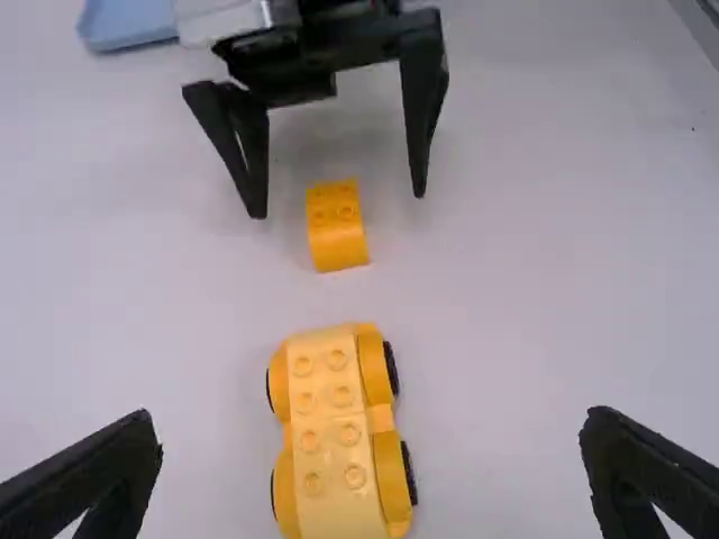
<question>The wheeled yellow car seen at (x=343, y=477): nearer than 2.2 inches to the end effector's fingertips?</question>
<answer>No</answer>
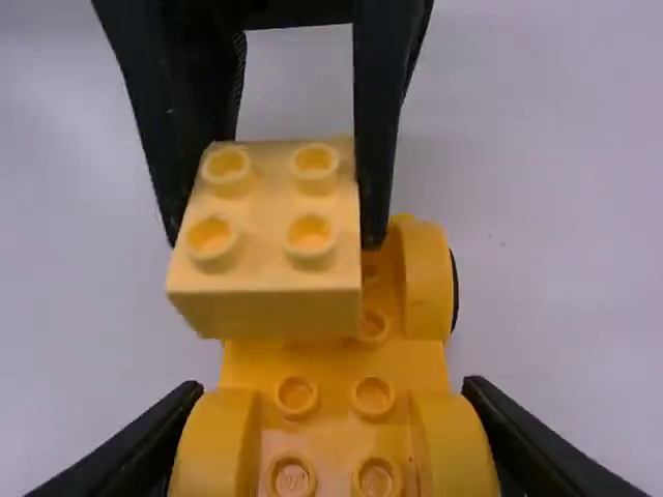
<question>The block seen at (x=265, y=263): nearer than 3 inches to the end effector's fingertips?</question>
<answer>Yes</answer>
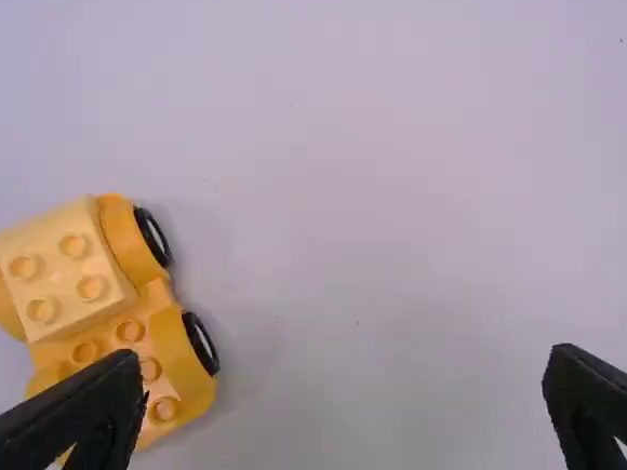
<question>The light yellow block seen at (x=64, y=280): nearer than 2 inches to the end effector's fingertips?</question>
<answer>No</answer>
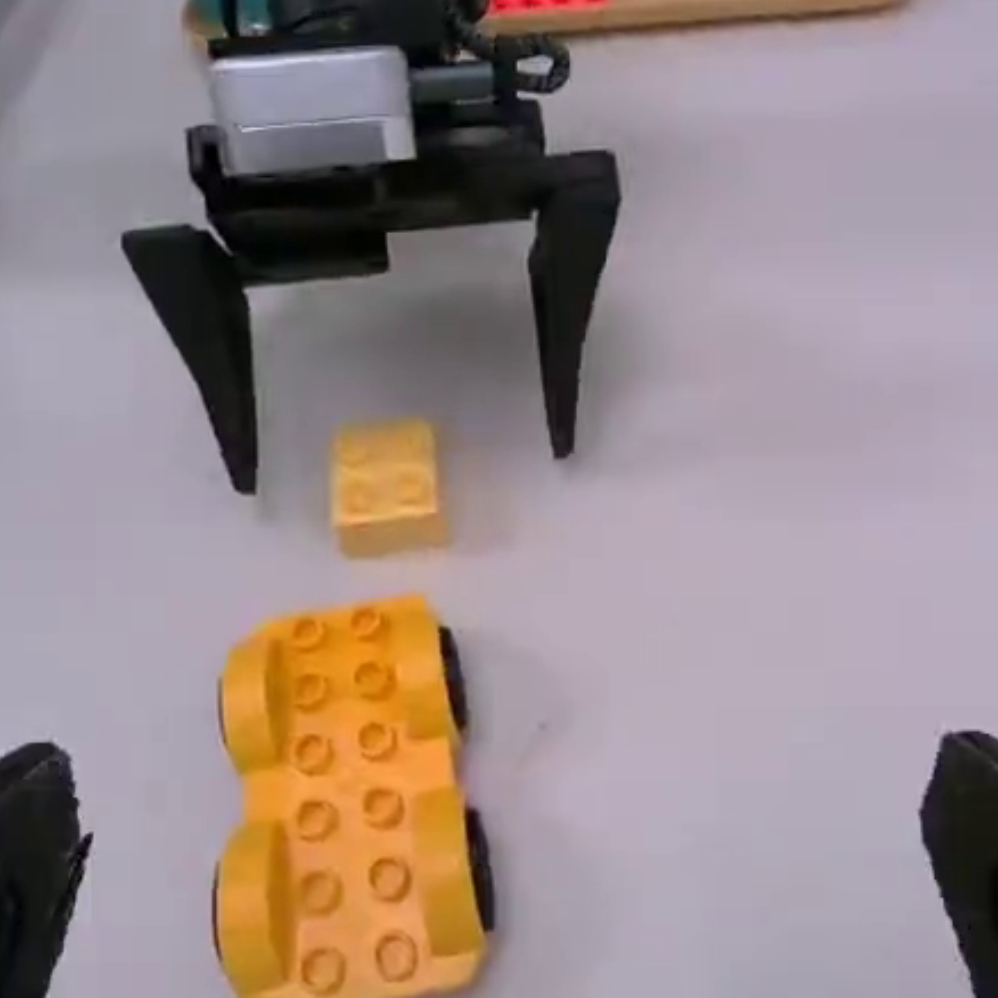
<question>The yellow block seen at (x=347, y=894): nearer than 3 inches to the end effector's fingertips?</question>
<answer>No</answer>
